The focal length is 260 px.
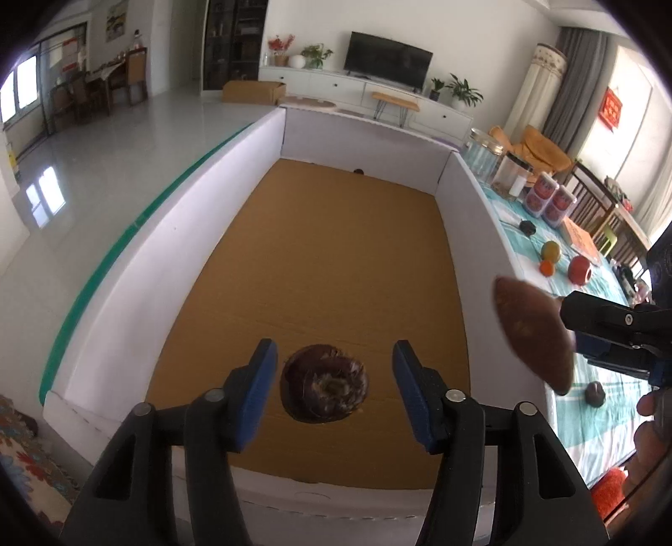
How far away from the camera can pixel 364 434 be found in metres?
0.174

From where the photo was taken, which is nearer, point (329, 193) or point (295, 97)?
point (329, 193)

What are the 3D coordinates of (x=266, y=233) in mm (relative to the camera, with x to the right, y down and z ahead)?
(-75, -50, 285)

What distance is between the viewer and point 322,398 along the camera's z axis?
9.4 centimetres

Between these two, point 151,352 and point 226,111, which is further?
point 226,111

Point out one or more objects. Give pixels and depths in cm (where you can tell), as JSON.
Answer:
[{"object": "sweet potato", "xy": [531, 332]}, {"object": "white-walled box", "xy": [477, 235], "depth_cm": 26.7}, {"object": "red apple", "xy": [580, 270]}, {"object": "yellow-green fruit", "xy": [550, 251], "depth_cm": 37.9}]

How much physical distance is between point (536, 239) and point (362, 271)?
1.531ft

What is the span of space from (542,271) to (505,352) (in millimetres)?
317

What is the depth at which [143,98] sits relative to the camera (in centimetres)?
228.0

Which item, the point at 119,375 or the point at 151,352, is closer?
the point at 119,375

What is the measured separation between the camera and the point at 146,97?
2327 mm

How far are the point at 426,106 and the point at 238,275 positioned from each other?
2797mm

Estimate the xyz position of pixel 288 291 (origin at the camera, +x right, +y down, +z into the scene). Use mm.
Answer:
(-42, 13, 244)

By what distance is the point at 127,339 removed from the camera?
0.133m

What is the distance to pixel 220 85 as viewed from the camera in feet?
7.323

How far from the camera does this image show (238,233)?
0.277 m

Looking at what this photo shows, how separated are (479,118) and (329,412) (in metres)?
3.203

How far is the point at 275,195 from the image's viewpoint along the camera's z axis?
33.1cm
